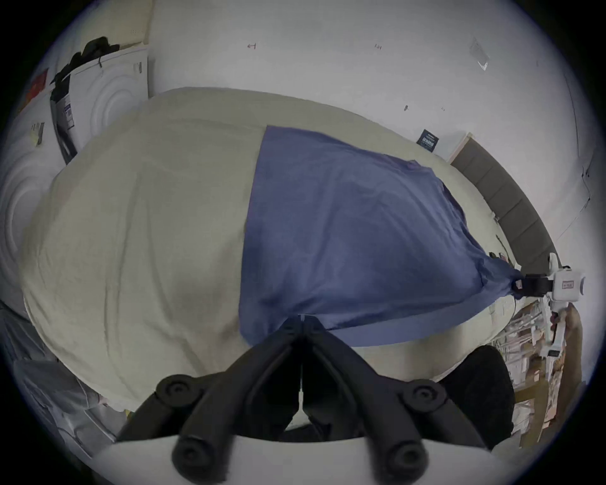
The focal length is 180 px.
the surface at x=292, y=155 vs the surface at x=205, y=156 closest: The surface at x=205, y=156
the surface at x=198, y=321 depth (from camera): 0.149 m
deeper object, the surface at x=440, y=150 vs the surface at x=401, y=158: The surface at x=440, y=150
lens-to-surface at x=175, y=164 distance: 0.248 m
